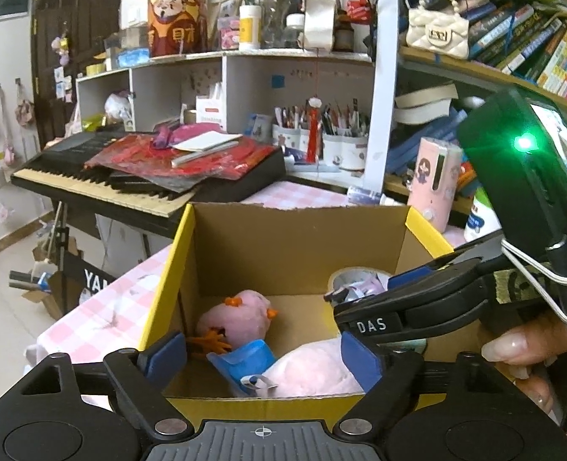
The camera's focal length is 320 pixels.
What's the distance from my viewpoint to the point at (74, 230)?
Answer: Approximately 1.935 meters.
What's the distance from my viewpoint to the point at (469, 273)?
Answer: Approximately 0.114 meters.
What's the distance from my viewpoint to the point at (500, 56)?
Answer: Approximately 0.461 meters.
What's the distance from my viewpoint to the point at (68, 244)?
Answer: Approximately 1.078 meters.
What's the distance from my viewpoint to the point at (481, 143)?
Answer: Approximately 0.102 meters.
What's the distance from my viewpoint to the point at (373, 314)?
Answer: Approximately 0.144 meters.
